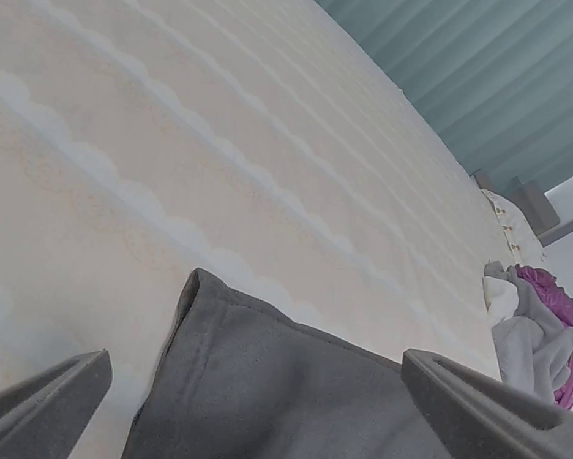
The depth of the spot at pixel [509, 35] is 42.2 inches.
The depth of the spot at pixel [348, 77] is 22.2 inches.
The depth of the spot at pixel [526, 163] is 58.8 inches.
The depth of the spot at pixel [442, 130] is 57.9 inches.
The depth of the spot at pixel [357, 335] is 8.2 inches.
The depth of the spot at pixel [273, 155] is 9.5 inches.
